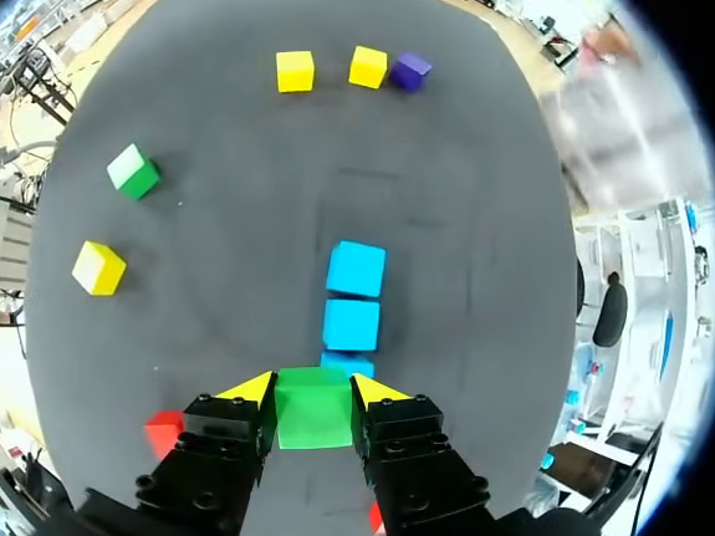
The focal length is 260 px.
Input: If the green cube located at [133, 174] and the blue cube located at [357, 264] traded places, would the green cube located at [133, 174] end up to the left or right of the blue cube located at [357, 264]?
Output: right
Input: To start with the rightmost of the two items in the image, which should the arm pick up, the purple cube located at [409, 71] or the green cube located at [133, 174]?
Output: the purple cube
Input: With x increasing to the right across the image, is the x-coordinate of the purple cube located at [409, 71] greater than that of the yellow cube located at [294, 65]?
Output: yes
